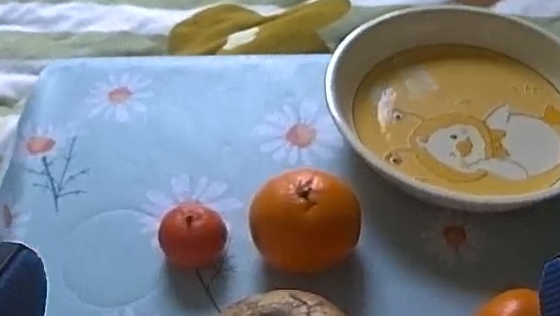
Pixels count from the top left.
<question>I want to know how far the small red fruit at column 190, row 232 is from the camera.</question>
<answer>around 308 mm</answer>
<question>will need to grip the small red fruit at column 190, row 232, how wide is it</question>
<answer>around 37 mm</answer>
